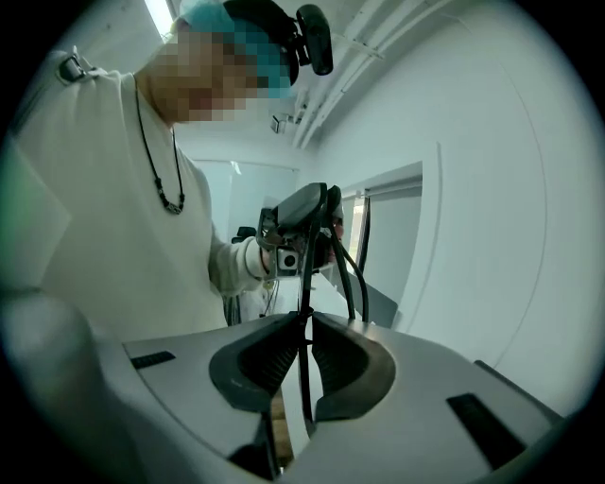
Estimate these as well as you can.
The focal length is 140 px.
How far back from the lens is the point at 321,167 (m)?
2.16 metres
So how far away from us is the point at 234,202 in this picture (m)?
2.40 metres
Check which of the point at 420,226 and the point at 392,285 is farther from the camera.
The point at 392,285
